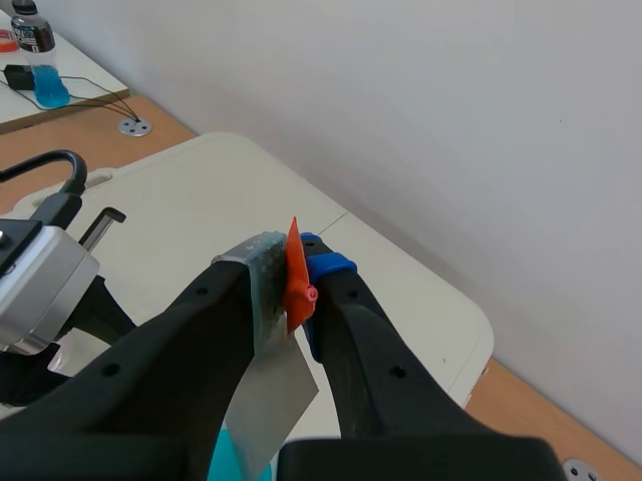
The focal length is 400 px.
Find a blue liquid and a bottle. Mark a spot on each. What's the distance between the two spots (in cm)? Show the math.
Blue liquid: pixel (52, 94), depth: about 91.1 cm
Bottle: pixel (34, 34), depth: about 80.2 cm
Offset across the image: about 9.3 cm
Depth offset = 91.1 - 80.2 = 10.9 cm
Straight-line distance = sqrt(offset across the image^2 + depth offset^2) = sqrt(9.3^2 + 10.9^2) = 14.3 cm
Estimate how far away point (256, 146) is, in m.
0.66
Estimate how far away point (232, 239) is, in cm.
51.9
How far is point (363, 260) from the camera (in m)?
0.55
